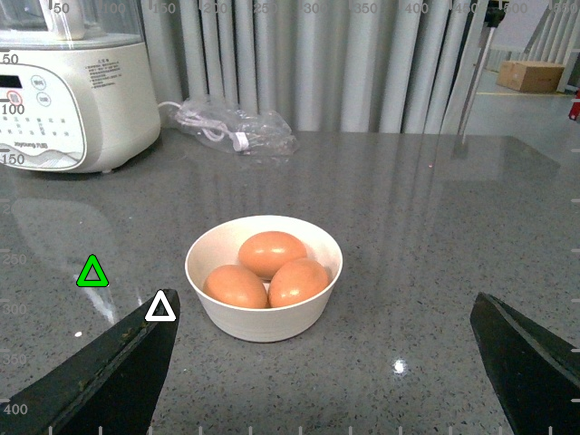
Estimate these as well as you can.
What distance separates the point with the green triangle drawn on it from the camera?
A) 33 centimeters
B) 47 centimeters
A
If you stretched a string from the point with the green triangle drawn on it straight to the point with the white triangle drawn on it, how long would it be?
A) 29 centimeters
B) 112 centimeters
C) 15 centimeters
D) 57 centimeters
A
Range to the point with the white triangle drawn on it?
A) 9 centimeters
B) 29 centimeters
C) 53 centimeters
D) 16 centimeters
A
